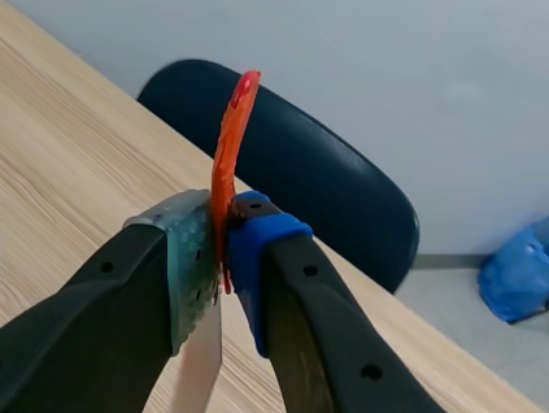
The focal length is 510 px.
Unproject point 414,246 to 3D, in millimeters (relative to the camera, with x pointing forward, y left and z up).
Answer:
(592, -163, -46)

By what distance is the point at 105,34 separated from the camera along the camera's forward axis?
0.900m

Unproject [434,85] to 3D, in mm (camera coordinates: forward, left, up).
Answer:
(1214, -383, 292)

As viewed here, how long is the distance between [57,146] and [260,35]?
54.9 cm

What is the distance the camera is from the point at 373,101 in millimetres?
1199

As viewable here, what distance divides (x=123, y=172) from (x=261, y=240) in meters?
0.504

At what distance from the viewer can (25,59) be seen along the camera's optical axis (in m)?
0.669

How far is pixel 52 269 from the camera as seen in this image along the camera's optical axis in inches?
17.55

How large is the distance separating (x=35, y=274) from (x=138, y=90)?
63.6 centimetres

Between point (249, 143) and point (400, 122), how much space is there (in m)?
0.707

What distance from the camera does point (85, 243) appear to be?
18.91 inches

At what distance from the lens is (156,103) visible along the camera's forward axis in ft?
2.278

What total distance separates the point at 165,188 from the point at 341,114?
0.714 m

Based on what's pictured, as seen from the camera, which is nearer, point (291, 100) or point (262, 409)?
point (262, 409)

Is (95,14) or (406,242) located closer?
(406,242)

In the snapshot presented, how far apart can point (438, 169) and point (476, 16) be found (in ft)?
1.542

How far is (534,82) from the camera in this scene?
130.4 centimetres

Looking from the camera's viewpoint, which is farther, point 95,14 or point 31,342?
point 95,14

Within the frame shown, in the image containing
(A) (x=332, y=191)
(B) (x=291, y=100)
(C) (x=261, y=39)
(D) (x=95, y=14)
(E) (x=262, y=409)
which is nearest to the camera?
(E) (x=262, y=409)

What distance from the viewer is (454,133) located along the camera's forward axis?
1.358 m

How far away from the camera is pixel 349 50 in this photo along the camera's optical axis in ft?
3.526

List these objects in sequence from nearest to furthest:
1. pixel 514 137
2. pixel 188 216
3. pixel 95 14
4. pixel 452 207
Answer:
1. pixel 188 216
2. pixel 95 14
3. pixel 514 137
4. pixel 452 207

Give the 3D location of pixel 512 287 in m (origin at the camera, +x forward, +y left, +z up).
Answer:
(1.784, -0.834, -0.285)
